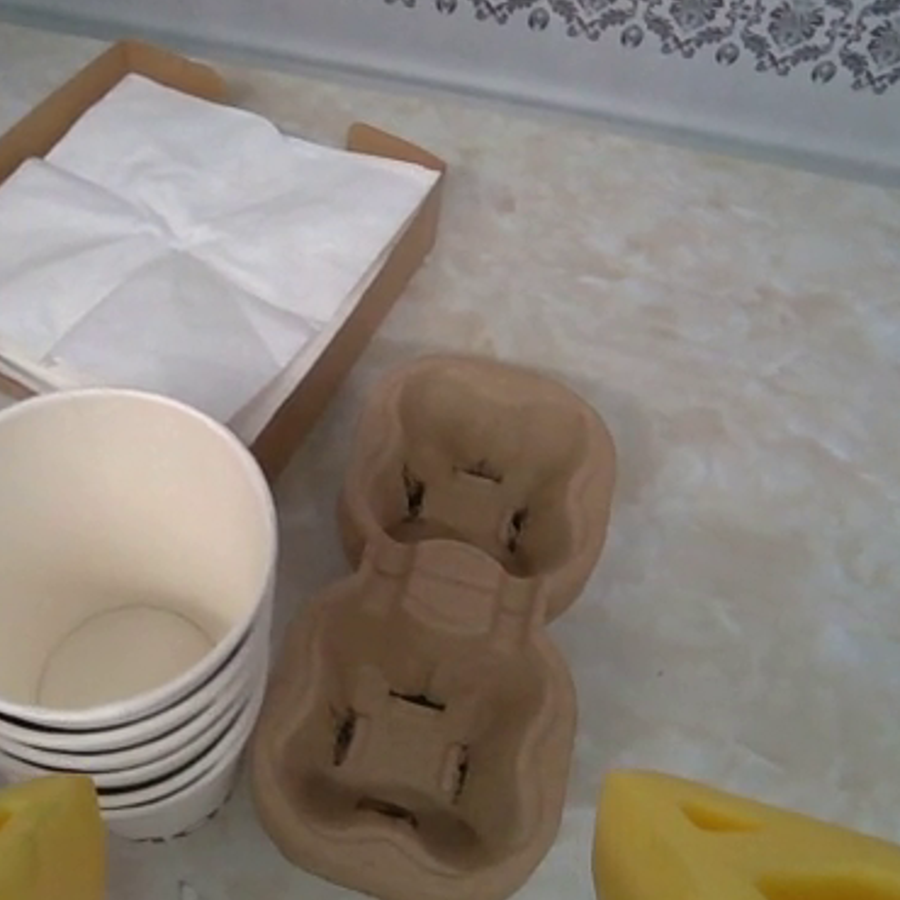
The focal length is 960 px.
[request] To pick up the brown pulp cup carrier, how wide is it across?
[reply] Around 3.6 inches, I'd say.
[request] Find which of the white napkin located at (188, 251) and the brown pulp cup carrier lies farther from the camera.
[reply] Probably the white napkin.
